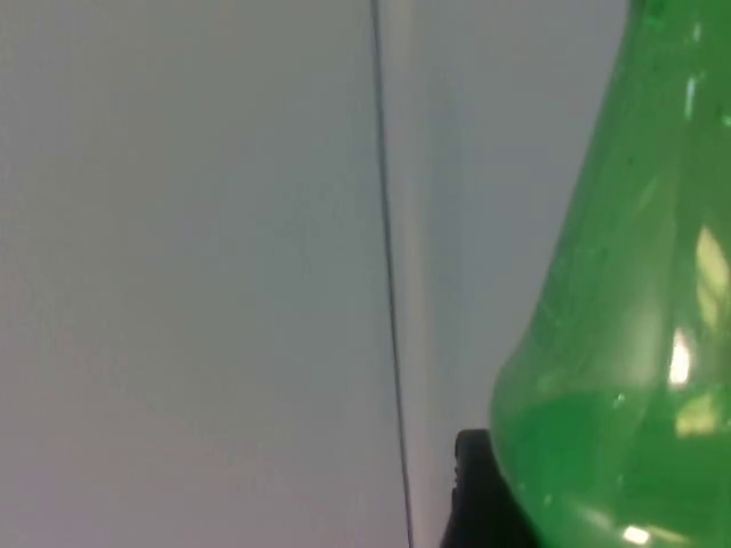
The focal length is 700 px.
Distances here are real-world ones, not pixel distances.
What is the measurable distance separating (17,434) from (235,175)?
148 millimetres

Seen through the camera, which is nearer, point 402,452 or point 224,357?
point 224,357

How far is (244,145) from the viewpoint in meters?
0.32

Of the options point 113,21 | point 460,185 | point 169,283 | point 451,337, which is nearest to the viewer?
point 113,21

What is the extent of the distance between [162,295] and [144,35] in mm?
111

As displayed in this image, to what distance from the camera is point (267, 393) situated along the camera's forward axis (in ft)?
1.15

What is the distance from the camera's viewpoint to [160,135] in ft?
1.00

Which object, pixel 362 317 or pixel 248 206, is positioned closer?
pixel 248 206

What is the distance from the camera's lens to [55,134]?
290mm

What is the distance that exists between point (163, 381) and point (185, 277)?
50 mm

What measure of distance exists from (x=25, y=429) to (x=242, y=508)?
11.1cm

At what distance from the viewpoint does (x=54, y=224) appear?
297mm

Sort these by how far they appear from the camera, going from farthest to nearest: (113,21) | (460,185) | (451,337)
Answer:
1. (451,337)
2. (460,185)
3. (113,21)

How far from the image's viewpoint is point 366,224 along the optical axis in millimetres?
352

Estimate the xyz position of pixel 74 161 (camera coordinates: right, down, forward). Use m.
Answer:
(-0.123, -0.052, 0.295)

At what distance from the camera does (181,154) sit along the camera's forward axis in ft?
1.02

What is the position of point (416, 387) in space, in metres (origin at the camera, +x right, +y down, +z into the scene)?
(0.025, 0.056, 0.384)

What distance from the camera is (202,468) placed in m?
0.34

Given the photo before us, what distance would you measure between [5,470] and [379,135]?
0.752 feet

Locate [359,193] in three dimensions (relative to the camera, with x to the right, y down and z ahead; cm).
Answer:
(-0.5, -4.6, 34.7)

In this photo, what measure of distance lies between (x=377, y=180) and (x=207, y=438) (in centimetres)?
15.2

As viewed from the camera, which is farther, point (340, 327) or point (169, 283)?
point (340, 327)

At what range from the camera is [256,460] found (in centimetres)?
35.6
